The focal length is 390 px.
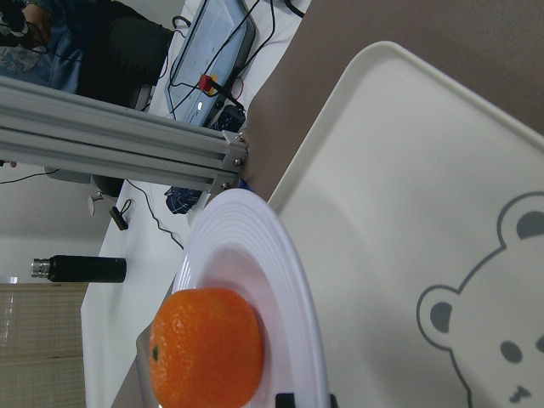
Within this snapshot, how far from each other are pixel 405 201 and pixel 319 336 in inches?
6.03

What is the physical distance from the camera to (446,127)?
23.8 centimetres

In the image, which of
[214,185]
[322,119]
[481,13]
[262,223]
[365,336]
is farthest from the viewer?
[214,185]

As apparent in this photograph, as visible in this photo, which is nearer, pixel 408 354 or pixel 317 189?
pixel 408 354

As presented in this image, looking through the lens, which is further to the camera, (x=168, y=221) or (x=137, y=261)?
(x=137, y=261)

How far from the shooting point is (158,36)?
3.962ft

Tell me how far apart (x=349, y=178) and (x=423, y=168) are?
63 millimetres

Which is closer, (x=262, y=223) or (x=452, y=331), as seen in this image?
(x=262, y=223)

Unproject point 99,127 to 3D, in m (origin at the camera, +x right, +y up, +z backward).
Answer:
(-0.151, 0.066, -0.344)

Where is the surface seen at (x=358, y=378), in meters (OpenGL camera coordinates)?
(0.058, -0.120, -0.269)

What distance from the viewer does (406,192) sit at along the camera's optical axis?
0.256 meters

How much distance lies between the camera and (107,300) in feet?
3.961

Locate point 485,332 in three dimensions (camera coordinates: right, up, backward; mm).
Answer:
(111, -68, -205)

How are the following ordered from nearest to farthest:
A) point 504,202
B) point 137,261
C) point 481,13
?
point 504,202
point 481,13
point 137,261

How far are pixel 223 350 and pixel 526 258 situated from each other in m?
0.156

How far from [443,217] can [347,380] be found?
0.439 feet

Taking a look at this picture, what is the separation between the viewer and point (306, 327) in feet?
0.426

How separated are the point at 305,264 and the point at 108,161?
0.670 ft

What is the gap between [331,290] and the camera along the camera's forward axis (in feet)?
0.983

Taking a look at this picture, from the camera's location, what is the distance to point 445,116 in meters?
0.239

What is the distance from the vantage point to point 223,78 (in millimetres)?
677

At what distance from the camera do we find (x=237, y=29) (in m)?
0.651

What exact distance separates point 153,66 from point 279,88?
97.2 cm
